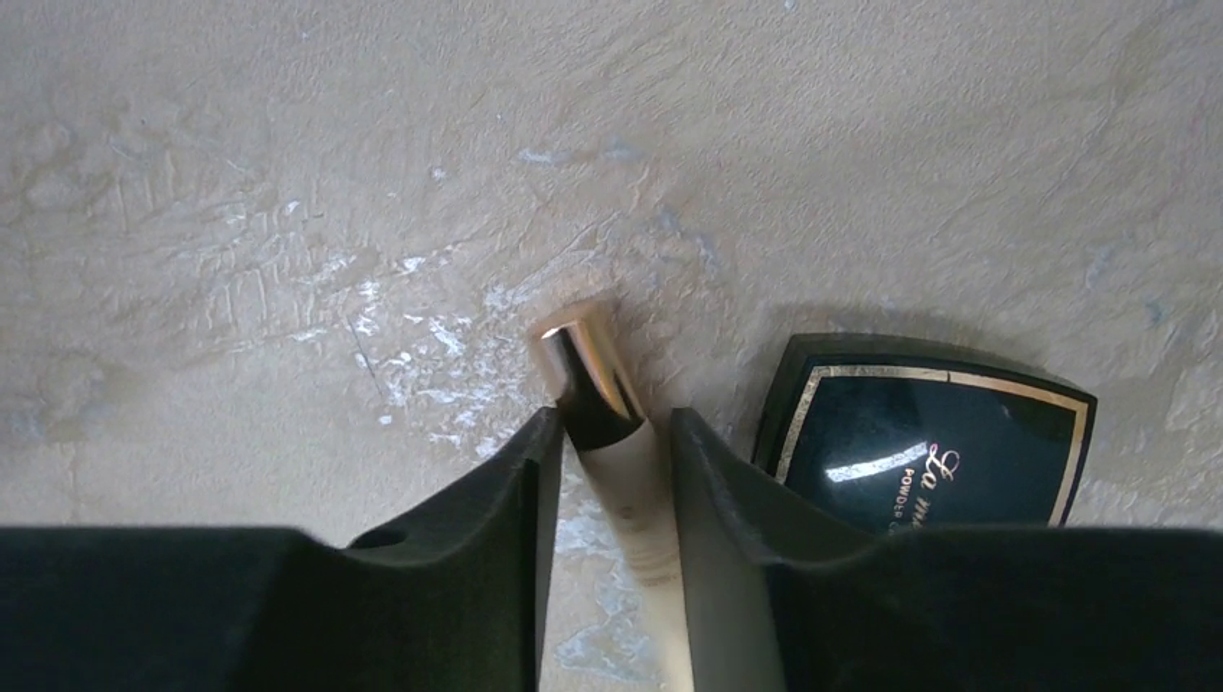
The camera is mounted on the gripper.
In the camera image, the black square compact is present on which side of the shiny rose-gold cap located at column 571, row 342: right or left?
right
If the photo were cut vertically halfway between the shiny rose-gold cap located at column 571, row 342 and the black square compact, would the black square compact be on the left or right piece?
right
